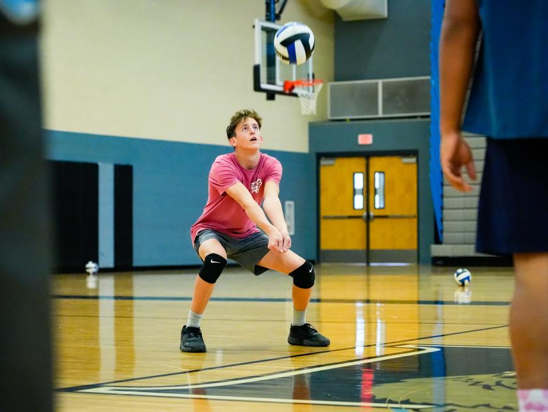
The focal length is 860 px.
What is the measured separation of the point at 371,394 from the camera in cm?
310

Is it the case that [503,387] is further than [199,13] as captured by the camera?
No

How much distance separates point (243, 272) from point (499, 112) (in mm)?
13284

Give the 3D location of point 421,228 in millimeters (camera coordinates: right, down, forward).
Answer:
(3083, 478, 18086)

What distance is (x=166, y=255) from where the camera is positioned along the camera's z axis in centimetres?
1557

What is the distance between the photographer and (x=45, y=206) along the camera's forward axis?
0.70 meters

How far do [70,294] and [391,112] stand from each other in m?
10.7

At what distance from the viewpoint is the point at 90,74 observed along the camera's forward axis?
13797 millimetres

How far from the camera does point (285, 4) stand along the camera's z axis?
53.8 feet

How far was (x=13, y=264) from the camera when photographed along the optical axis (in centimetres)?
68

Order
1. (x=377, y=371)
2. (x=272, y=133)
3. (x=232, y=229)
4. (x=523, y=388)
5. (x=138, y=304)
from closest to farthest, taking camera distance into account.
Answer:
(x=523, y=388) < (x=377, y=371) < (x=232, y=229) < (x=138, y=304) < (x=272, y=133)

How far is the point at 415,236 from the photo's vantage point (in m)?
18.1

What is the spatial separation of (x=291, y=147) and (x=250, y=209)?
44.2ft

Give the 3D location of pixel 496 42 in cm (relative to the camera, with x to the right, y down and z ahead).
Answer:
(46, -33, 177)

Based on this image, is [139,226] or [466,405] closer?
[466,405]

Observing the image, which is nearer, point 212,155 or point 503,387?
point 503,387

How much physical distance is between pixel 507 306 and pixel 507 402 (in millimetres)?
4624

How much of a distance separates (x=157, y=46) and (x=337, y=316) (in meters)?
9.48

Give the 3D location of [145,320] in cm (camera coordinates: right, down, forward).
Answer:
(-94, 84, 632)

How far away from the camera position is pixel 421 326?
5.74 metres

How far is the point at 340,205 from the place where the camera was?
1868 cm

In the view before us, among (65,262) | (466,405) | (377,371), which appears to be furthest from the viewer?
(65,262)

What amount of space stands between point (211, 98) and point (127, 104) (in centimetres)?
191
